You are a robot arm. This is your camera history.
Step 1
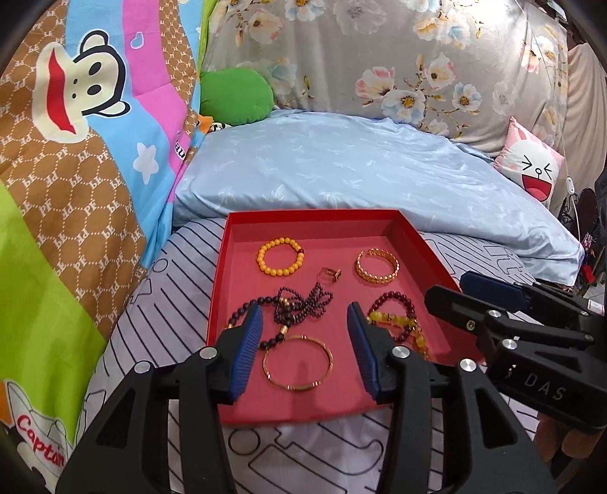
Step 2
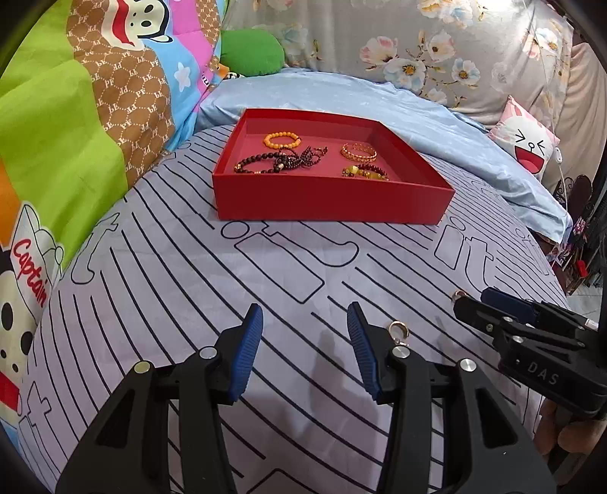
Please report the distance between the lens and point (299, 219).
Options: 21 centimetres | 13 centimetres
21 centimetres
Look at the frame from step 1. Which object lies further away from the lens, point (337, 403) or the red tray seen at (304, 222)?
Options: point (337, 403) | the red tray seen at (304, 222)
the red tray seen at (304, 222)
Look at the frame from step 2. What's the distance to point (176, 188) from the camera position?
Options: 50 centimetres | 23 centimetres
23 centimetres
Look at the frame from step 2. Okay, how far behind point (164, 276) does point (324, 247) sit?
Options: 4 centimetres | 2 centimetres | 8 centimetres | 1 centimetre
4 centimetres
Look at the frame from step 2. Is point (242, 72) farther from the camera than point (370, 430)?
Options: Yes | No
Yes
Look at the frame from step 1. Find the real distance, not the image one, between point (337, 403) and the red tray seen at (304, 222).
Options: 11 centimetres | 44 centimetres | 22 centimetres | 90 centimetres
22 centimetres
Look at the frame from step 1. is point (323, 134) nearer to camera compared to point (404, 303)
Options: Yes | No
No
